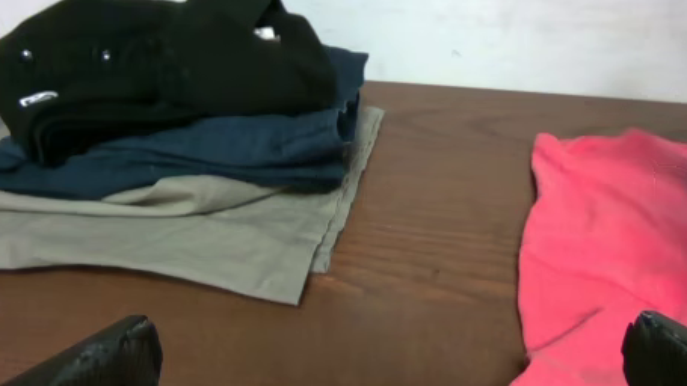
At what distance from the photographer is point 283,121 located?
0.374 m

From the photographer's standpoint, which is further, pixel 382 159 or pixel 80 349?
pixel 382 159

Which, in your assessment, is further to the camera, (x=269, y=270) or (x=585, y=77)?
(x=585, y=77)

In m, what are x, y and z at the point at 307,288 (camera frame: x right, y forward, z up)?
(-0.022, 0.327, -0.062)

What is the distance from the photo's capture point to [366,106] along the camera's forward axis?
54.6 centimetres

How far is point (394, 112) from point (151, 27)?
0.823ft

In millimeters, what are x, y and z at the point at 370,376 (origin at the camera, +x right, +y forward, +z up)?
(16, 272, -100)

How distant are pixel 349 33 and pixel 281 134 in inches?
10.58

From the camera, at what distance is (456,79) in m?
0.586

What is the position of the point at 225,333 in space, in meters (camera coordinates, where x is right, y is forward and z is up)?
(-0.067, 0.299, -0.082)

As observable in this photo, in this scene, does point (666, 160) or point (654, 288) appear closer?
point (654, 288)

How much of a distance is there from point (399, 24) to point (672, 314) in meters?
0.410

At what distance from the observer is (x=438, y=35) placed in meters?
0.558

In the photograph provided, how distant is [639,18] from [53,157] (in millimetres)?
573

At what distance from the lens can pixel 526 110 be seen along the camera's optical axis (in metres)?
0.535

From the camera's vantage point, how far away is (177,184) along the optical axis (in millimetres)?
346

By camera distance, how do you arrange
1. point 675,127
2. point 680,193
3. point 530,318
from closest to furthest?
point 530,318 → point 680,193 → point 675,127

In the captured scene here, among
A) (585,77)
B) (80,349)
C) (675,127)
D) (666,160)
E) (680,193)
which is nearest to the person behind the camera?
(80,349)

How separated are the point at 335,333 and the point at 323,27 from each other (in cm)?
39.9

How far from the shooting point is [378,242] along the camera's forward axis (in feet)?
1.183

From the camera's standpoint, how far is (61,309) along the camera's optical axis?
1.044ft

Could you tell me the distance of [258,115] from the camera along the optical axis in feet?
1.261

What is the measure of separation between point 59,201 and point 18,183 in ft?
0.091
